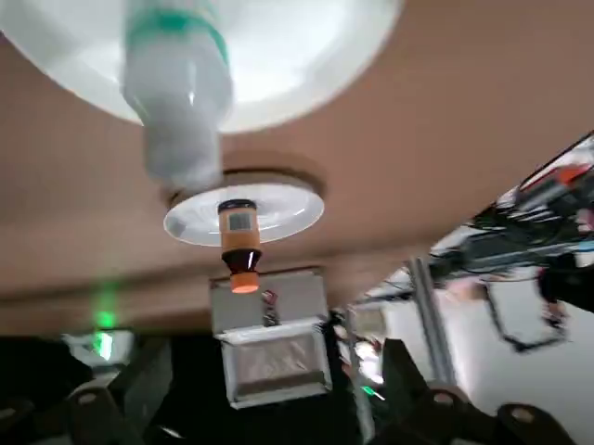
longest side of the brown bottle (cm): 10
nearest pick (the white plate located at (298, 51), the brown bottle): white plate
the brown bottle width estimate (cm): 4
